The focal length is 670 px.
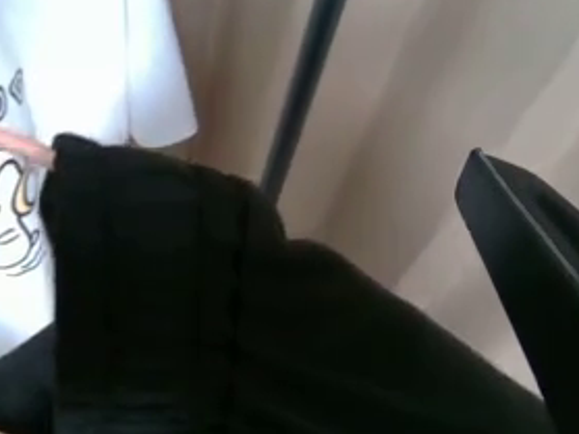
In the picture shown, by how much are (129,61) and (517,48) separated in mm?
381

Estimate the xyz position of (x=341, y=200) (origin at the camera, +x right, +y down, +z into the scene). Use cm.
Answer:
(6.5, -2.3, 95.2)

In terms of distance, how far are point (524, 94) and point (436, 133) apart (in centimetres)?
10.9

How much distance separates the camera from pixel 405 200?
35.34 inches

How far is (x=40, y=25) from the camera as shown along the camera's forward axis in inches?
22.46

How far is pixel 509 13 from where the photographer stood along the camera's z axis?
2.130ft

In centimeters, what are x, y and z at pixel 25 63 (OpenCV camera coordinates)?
(-24.4, -14.3, 58.4)

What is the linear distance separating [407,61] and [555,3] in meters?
0.16

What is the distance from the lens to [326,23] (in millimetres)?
404

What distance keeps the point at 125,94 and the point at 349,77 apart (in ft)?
0.83

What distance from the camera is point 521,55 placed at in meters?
0.68

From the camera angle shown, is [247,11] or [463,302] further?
[463,302]

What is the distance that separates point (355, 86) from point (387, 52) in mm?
61

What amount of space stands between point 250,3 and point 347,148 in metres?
0.24

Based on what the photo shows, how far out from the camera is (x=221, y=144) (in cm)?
89.6

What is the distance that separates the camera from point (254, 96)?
78.1 cm

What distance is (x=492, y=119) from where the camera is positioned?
29.48 inches

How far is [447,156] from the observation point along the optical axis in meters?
0.81

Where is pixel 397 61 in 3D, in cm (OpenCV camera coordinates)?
(11.1, -16.8, 75.1)
